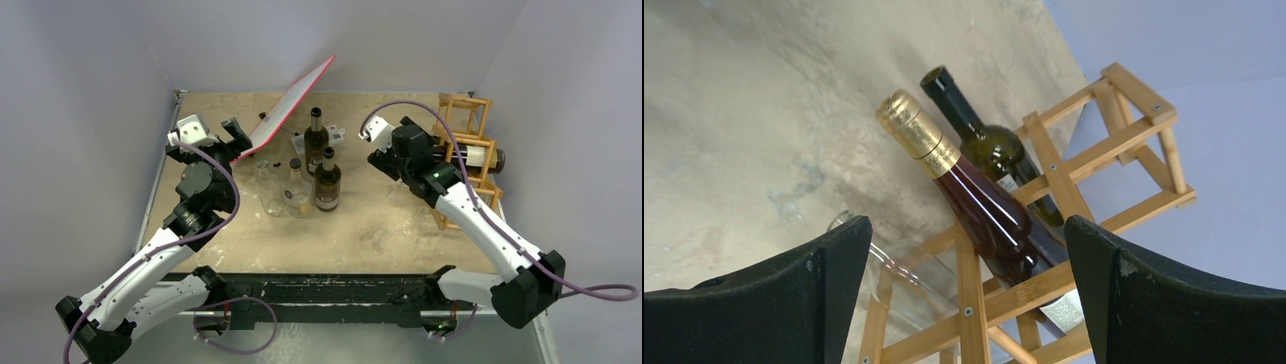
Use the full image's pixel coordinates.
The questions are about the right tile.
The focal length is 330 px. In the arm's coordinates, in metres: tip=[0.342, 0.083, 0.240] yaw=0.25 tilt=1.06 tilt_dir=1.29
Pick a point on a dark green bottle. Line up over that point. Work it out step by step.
Dark green bottle: pixel (984, 144)
Spot straight below the gripper: (813, 194)
Gap right in the picture ≈ 0.140 m
Gap up in the picture ≈ 0.050 m
Picture right, in the arm's axes = (cos(yaw), sin(yaw)) = (cos(0.25), sin(0.25)) = (0.969, 0.247)
Picture up, in the arm's axes = (-sin(yaw), cos(yaw)) = (-0.247, 0.969)
Move = gap right × picture right + gap up × picture up = 0.140 × (0.969, 0.247) + 0.050 × (-0.247, 0.969) = (0.123, 0.083) m
New position = tip + move = (0.342, 0.083) + (0.123, 0.083) = (0.465, 0.166) m
Length of the move = √(0.123² + 0.083²) = 0.148 m
Already lined up (within 0.02 m)? 0.148 ≥ 0.02, so no
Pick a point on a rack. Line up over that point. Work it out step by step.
Rack: pixel (1056, 171)
Spot straight below the gripper: (813, 194)
Gap right in the picture ≈ 0.169 m
Gap up in the picture ≈ 0.022 m
Picture right, in the arm's axes = (cos(yaw), sin(yaw)) = (cos(0.25), sin(0.25)) = (0.969, 0.247)
Picture up, in the arm's axes = (-sin(yaw), cos(yaw)) = (-0.247, 0.969)
Move = gap right × picture right + gap up × picture up = 0.169 × (0.969, 0.247) + 0.022 × (-0.247, 0.969) = (0.158, 0.063) m
New position = tip + move = (0.342, 0.083) + (0.158, 0.063) = (0.500, 0.146) m
Length of the move = √(0.158² + 0.063²) = 0.170 m
Already lined up (within 0.02 m)? 0.170 ≥ 0.02, so no
